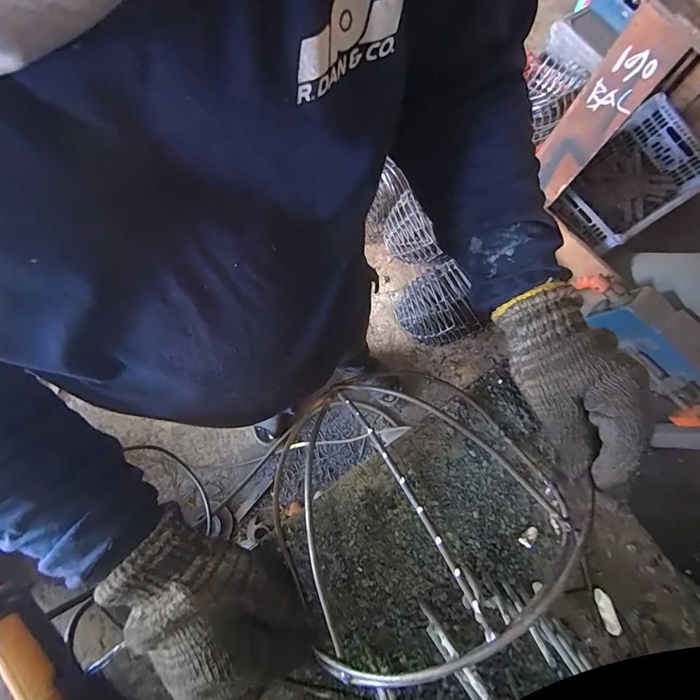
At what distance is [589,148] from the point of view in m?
0.909

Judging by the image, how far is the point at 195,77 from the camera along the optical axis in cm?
13.6

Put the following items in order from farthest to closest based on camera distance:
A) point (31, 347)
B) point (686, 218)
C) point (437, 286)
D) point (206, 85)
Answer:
point (686, 218) → point (437, 286) → point (31, 347) → point (206, 85)

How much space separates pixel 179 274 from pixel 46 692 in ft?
1.059

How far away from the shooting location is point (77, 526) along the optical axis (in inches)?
10.03

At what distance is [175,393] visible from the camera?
263 millimetres

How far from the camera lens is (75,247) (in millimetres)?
165

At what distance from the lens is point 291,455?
1206mm

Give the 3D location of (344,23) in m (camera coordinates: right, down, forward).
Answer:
(-0.002, -0.130, 0.151)

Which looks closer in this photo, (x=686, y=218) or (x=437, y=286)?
(x=437, y=286)

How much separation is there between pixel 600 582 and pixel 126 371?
0.426 meters

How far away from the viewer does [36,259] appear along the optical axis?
6.16 inches

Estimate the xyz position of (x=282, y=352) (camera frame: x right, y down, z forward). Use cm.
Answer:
(-4.7, 0.2, 26.7)

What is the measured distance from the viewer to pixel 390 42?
16.4 centimetres

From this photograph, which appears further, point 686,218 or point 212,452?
point 686,218

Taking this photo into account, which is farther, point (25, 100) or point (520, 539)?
point (520, 539)

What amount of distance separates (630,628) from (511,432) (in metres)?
0.190

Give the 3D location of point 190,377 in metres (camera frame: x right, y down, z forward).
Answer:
(-0.107, 0.018, 0.254)

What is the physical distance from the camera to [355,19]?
0.152 metres

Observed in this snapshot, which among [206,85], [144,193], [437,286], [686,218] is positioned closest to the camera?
[206,85]

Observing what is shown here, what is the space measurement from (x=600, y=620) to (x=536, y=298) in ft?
0.925

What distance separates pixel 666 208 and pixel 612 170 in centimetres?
20.3

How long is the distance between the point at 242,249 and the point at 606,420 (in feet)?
0.880
